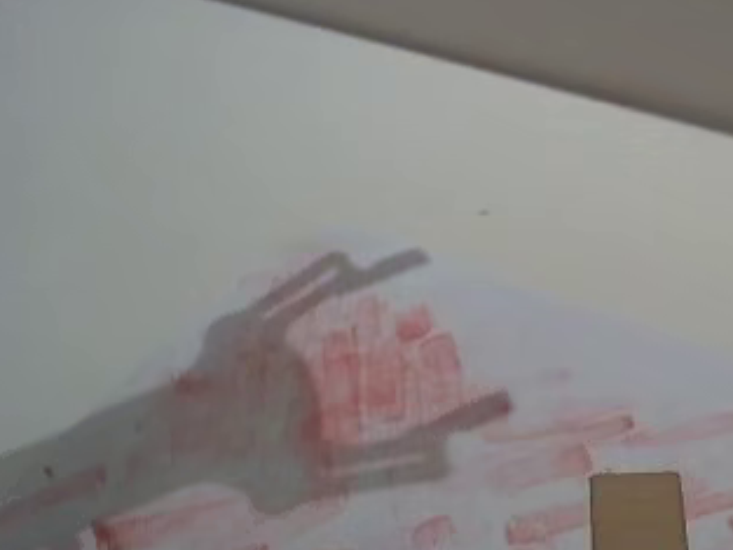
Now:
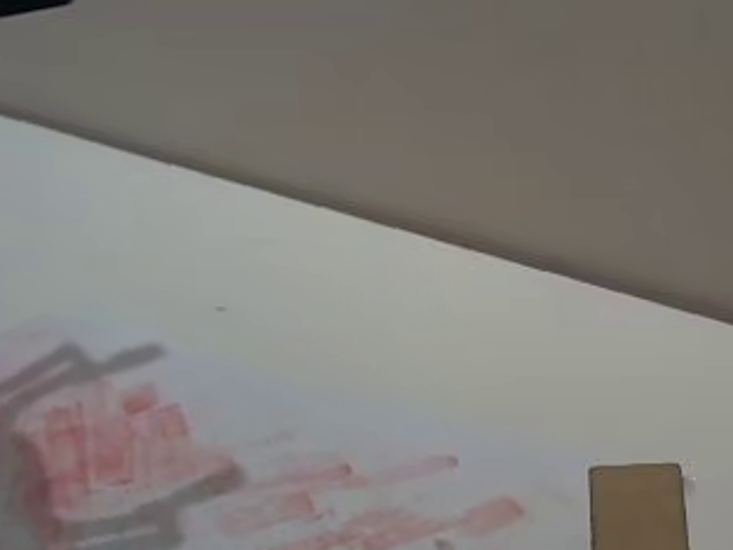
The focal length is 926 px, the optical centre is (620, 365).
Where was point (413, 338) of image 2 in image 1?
[703, 263]
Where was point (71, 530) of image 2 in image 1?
[340, 470]
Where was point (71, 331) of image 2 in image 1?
[340, 239]
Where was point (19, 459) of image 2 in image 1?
[294, 387]
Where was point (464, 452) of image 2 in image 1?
out of view
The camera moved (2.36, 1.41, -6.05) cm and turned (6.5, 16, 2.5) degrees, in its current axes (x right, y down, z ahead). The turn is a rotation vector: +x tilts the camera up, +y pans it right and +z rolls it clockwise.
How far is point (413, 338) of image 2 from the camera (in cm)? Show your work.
Match in image 1: (703, 263)
Lens distortion: small
Corrected for the turn = (703, 263) rotated by (-6.5, -16, -2.5) degrees = (440, 371)
Disparity in y = 371 - 338 = 33 px
Pixels from centre = 371 - 365 = 6 px
Depth = (focal length × move down - pixels from centre × move ahead) / disparity = (926 × 1.41 - 6 × (-6.05)) / 33 = (1305.66 - (-36.3)) / 33 = 1341.96 / 33 = 40.7 cm
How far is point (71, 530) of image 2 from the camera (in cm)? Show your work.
Match in image 1: (340, 470)
Lens distortion: small
Corrected for the turn = (340, 470) rotated by (-6.5, -16, -2.5) degrees = (20, 622)
Disparity in y = 622 - 530 = 92 px
Pixels from centre = 622 - 365 = 257 px
Depth = (focal length × move down - pixels from centre × move ahead) / disparity = (926 × 1.41 - 257 × (-6.05)) / 92 = (1305.66 - (-1554.85)) / 92 = 2860.51 / 92 = 31.1 cm
